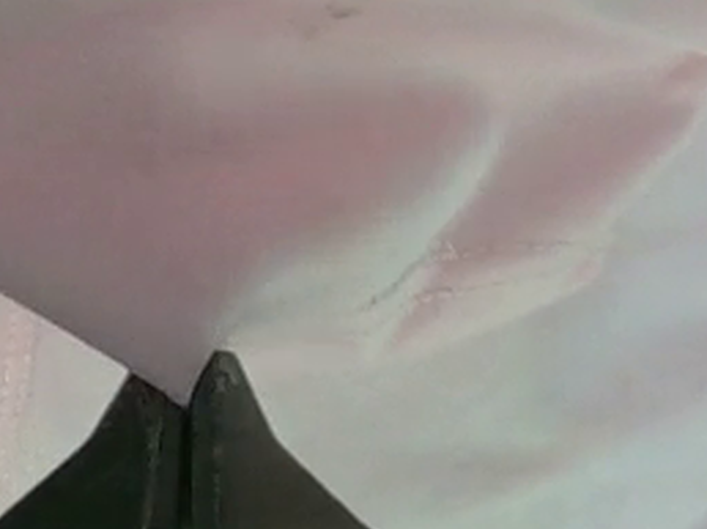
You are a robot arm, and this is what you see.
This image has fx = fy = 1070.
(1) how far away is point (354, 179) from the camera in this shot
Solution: around 17.4cm
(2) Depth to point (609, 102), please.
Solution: around 20.5cm
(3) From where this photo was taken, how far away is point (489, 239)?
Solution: around 20.7cm
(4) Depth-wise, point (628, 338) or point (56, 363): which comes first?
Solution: point (56, 363)
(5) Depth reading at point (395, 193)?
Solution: around 17.7cm
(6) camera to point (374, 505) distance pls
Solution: around 25.3cm
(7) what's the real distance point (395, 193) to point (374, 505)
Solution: around 10.2cm
